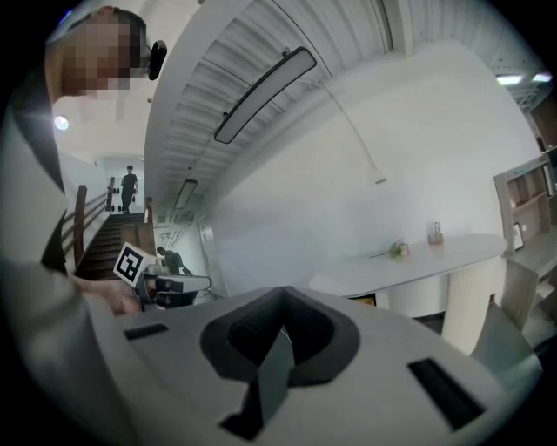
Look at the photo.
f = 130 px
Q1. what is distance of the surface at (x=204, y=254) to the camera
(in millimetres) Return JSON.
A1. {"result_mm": 3405}

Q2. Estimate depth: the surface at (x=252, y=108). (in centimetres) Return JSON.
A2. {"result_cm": 98.2}

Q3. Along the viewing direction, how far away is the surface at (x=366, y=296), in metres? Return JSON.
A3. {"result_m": 0.602}

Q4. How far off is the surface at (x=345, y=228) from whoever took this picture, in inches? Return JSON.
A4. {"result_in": 43.7}

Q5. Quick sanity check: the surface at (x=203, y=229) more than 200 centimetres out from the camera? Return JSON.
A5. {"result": true}

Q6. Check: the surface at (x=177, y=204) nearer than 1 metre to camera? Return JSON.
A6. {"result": false}

